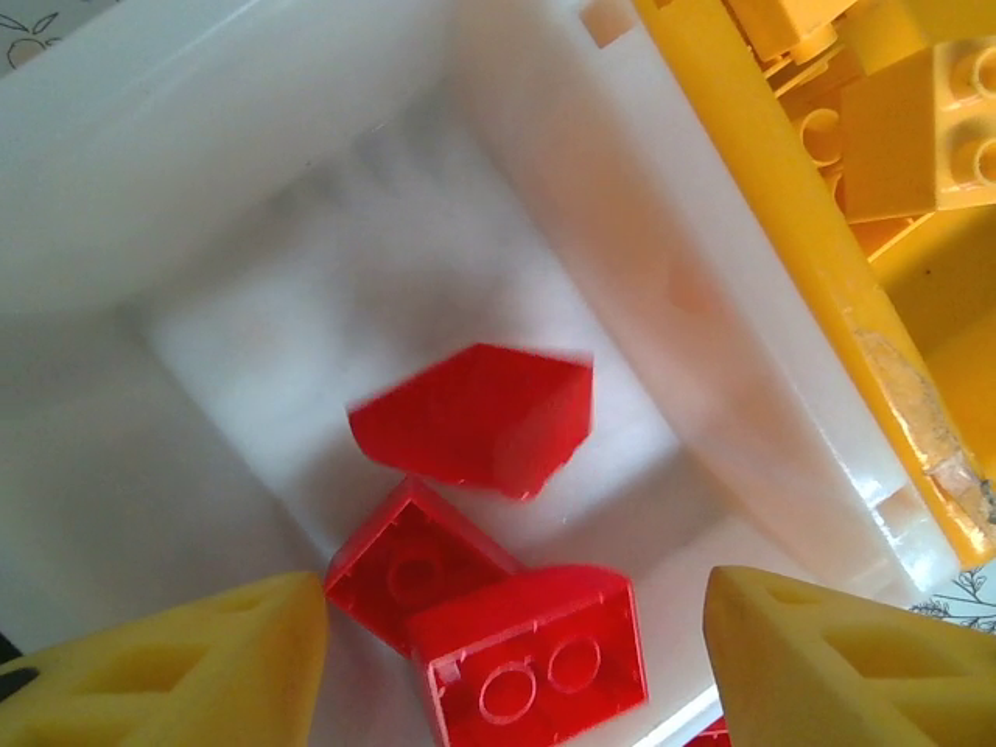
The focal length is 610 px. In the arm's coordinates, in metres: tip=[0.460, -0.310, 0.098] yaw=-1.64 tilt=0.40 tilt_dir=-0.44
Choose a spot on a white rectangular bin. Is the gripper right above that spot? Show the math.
White rectangular bin: at (624, 189)
Spot straight below the gripper: (472, 477)
Gap right in the image ≈ 0.020 m
Gap up in the image ≈ 0.064 m
Image right, in the arm's axes = (cos(yaw), sin(yaw)) = (cos(-1.64), sin(-1.64)) = (-0.069, -0.998)
Image up, in the arm's axes = (-sin(yaw), cos(yaw)) = (0.998, -0.069)
Move = gap right · image right + gap up · image up = 0.020 · (-0.069, -0.998) + 0.064 · (0.998, -0.069) = (0.062, -0.024) m
New position = tip + move = (0.460, -0.310) + (0.062, -0.024) = (0.522, -0.334) m
Distance to move = √(0.062² + (-0.024)²) = 0.066 m
Lined up (within 0.02 m)? 0.066 ≥ 0.02, so no
